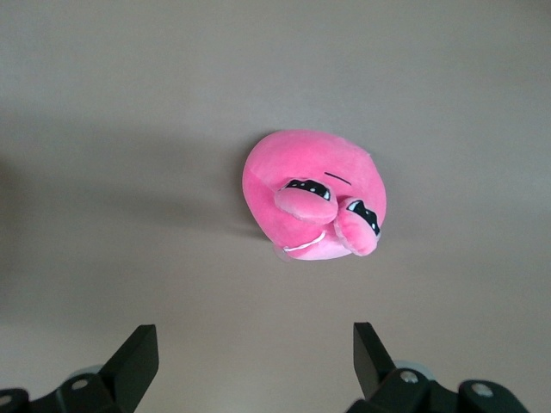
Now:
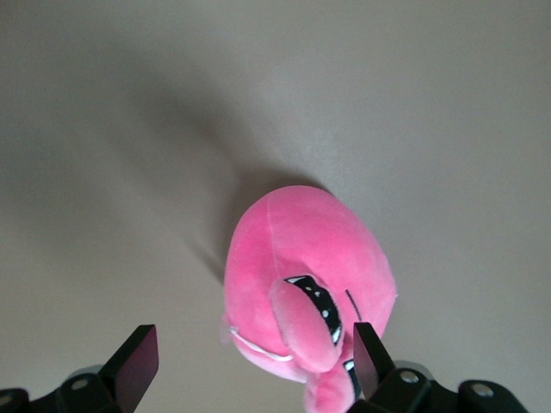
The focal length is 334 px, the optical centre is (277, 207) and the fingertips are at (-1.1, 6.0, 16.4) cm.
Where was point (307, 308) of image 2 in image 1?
[296, 193]
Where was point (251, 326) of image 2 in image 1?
[291, 236]
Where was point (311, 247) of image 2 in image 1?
[285, 165]
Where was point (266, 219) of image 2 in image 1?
[252, 173]
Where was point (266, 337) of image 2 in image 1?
[302, 234]
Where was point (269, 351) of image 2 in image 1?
[311, 241]
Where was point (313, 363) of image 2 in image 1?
[319, 215]
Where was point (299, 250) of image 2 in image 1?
[280, 173]
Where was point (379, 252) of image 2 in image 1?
[333, 137]
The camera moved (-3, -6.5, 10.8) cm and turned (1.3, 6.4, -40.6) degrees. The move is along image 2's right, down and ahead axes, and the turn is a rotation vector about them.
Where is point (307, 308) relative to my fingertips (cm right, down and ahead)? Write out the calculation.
In image 1: (296, 193)
Lens distortion: small
With the camera's turn undone = (296, 193) rotated by (-1.3, -6.4, 40.6) degrees = (264, 203)
Shift in y = 203 - 308 = -105 px
Pixels from centre = 203 - 207 = -4 px
Depth = (focal length × move down - pixels from centre × move ahead) / shift = (334 × (-6.5) - (-4) × 10.8) / (-105) = (-2171 - (-43.2)) / (-105) = -2127.8 / (-105) = 20.3 cm
Right of the camera = (x - centre x) × depth / focal length = (307 - 277) × 20.3 / 334 = 1.8 cm
Down from the camera = (y - centre y) × depth / focal length = (308 - 207) × 20.3 / 334 = 6.1 cm
Offset = (right, down, depth) - fingertips = (1.8, 6.1, 20.3) - (-1.1, 6.0, 16.4) = (2.9, 0.1, 3.9) cm
Would the fingertips close on that exact spot? no
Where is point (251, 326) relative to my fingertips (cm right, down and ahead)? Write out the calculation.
In image 1: (291, 236)
Lens distortion: small
With the camera's turn undone = (291, 236) rotated by (-1.3, -6.4, 40.6) degrees = (232, 233)
Shift in y = 233 - 326 = -93 px
Pixels from centre = 233 - 207 = 26 px
Depth = (focal length × move down - pixels from centre × move ahead) / shift = (334 × (-6.5) - 26 × 10.8) / (-93) = (-2171 - 280.8) / (-93) = -2451.8 / (-93) = 26.4 cm
Right of the camera = (x - centre x) × depth / focal length = (251 - 277) × 26.4 / 334 = -2.1 cm
Down from the camera = (y - centre y) × depth / focal length = (326 - 207) × 26.4 / 334 = 9.4 cm
Offset = (right, down, depth) - fingertips = (-2.1, 9.4, 26.4) - (-1.1, 6.0, 16.4) = (-1.0, 3.4, 10.0) cm
Would the fingertips close on that exact spot? no
